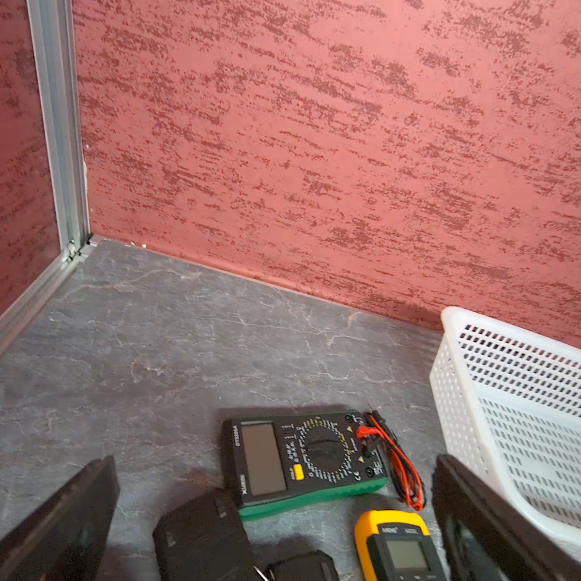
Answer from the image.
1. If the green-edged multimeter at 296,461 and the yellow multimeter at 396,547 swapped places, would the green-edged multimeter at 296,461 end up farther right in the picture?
yes
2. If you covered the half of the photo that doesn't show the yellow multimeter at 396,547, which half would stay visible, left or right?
right
